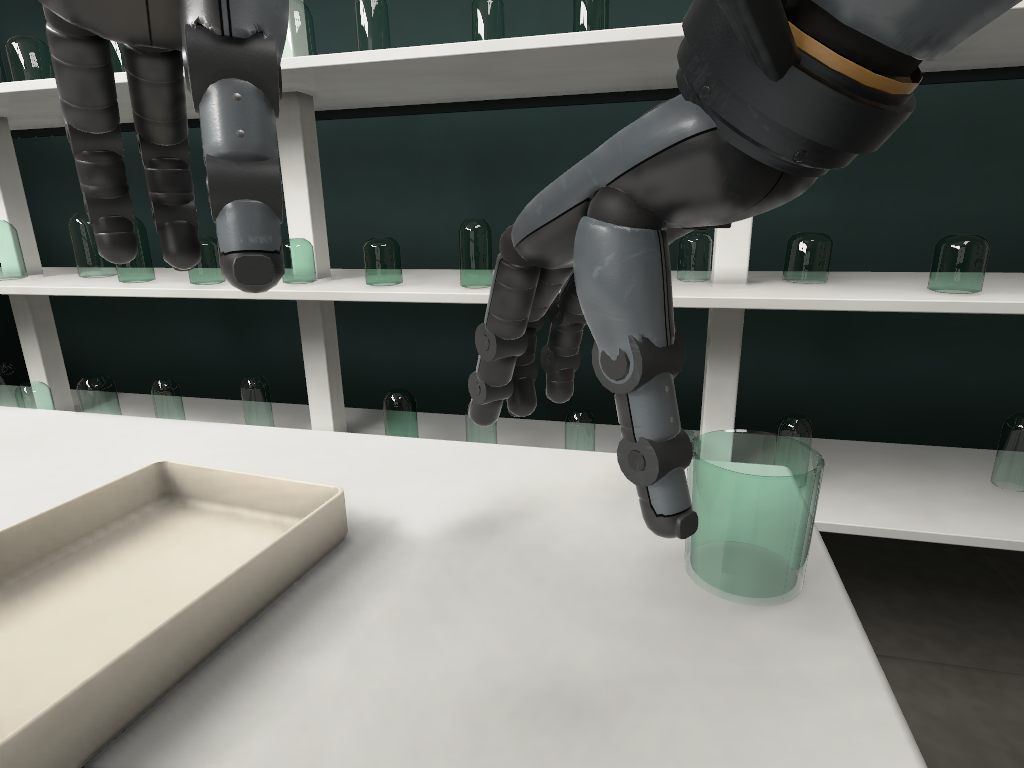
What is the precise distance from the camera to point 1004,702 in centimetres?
123.1

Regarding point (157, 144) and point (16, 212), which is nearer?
point (157, 144)

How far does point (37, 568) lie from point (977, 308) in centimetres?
127.5

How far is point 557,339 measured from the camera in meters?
0.30

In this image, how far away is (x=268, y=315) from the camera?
2.89 metres

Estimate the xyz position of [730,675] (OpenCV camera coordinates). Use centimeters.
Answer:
(8.0, 10.7, 22.1)

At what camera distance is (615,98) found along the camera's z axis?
1508mm

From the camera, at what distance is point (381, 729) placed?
0.20 metres

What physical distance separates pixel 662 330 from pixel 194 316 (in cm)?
325.5

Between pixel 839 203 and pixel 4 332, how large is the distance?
415.8 centimetres

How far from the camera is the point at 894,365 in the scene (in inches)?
90.21

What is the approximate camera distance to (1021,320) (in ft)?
7.06

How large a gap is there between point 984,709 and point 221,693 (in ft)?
5.09

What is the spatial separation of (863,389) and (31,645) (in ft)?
8.58

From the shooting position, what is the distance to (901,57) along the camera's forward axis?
0.14 meters

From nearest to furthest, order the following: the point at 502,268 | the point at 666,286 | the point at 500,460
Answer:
the point at 666,286
the point at 502,268
the point at 500,460

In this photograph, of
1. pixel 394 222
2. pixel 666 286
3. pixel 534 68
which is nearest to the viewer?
pixel 666 286

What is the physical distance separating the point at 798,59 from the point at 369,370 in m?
2.80

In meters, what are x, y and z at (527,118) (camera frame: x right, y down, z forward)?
(0.061, -1.039, 2.365)

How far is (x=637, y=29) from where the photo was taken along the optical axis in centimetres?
103.4

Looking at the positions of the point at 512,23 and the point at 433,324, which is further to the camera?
the point at 433,324

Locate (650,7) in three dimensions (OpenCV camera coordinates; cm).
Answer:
(49.5, -134.6, 216.1)

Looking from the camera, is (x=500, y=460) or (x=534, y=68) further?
(x=534, y=68)
